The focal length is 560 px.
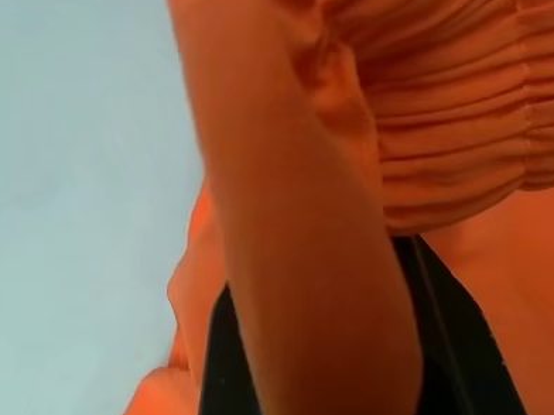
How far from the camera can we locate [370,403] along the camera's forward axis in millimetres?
69

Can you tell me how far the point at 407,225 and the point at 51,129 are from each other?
29.8cm

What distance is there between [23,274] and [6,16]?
20.3 cm

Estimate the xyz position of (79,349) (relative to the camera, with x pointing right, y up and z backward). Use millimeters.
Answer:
(-94, -67, -267)

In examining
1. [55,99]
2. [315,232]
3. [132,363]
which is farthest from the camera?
[55,99]

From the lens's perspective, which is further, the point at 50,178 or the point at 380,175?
the point at 50,178

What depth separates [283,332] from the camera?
0.069 metres

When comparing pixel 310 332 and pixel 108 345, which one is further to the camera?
pixel 108 345

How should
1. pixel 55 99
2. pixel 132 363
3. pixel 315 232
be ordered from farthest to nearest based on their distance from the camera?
pixel 55 99 > pixel 132 363 > pixel 315 232

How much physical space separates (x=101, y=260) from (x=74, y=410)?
0.070 meters

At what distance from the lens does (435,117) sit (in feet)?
0.240

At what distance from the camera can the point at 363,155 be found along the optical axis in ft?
0.235

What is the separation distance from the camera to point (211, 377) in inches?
2.87

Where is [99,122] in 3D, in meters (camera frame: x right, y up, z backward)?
(-0.103, 0.050, -0.318)

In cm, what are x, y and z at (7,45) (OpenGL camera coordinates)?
(-18.6, 11.2, -37.1)

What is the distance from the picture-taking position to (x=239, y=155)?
6.8 centimetres

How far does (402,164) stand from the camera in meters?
0.074

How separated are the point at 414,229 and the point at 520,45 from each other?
0.092 feet

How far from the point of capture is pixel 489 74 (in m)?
0.072

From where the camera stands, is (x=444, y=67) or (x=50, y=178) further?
(x=50, y=178)

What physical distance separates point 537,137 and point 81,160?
27.8 cm

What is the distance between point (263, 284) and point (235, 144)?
0.058ft

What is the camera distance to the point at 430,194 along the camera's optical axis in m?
0.075
